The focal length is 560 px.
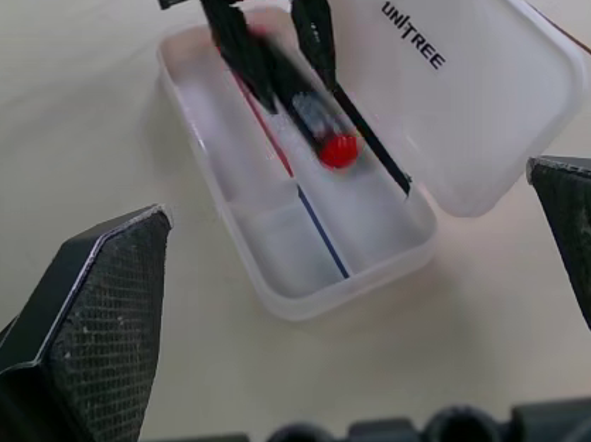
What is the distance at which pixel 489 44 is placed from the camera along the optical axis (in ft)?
0.75

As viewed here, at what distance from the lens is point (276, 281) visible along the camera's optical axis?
10.19 inches

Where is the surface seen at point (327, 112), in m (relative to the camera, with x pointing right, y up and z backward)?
(0.016, 0.055, -0.278)

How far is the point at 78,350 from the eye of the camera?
0.07m

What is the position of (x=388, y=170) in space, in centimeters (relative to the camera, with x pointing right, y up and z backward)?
(4.6, 2.6, -27.7)

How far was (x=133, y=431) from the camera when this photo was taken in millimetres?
79

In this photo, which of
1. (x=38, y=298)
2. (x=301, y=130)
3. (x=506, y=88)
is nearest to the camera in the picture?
(x=38, y=298)

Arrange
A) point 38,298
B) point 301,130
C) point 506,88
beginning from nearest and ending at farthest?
point 38,298
point 506,88
point 301,130

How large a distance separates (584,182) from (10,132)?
0.31 meters

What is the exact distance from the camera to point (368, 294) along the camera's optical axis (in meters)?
0.26

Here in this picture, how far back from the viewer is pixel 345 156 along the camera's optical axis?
28.0 cm

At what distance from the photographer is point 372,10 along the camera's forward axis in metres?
0.28

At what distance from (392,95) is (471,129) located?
0.05 metres

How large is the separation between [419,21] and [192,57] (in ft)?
0.48

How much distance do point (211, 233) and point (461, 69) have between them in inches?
5.50

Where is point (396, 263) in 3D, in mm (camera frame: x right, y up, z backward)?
(47, -19, -258)

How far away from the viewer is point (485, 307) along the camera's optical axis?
256 millimetres

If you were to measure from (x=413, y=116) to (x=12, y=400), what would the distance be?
23.0 cm

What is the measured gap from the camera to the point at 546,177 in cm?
9.6

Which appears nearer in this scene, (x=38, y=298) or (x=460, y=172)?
(x=38, y=298)

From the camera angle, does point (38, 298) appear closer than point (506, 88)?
Yes

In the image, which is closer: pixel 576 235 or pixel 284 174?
pixel 576 235

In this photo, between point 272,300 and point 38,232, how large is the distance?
124 millimetres
